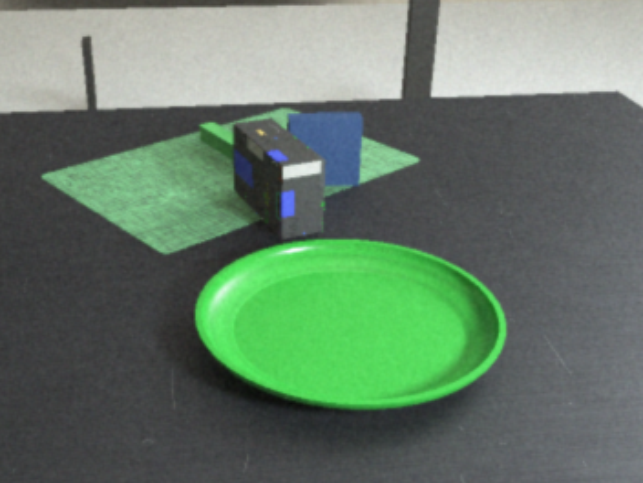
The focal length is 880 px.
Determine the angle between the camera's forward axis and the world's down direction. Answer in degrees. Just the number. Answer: 63
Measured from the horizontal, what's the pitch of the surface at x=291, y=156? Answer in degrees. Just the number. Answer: 2
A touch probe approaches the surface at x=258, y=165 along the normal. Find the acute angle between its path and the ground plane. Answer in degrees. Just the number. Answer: 0
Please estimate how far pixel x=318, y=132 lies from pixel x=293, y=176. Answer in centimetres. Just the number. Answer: 12
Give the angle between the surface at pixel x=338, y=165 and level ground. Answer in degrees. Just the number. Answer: 90
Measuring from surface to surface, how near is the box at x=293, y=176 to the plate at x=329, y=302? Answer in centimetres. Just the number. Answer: 5
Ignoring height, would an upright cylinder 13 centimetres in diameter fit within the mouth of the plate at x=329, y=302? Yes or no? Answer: yes
